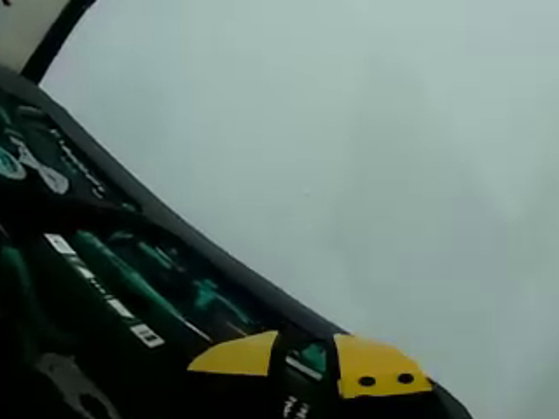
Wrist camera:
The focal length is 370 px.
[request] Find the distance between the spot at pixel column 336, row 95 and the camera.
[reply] 63.5 centimeters
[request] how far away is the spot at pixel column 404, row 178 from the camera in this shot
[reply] 58.8 centimeters
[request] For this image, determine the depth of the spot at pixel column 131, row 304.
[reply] 20.6 centimeters
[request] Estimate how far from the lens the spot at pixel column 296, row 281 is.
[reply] 61.5 centimeters
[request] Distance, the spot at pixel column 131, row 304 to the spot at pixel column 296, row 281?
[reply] 42.9 centimeters
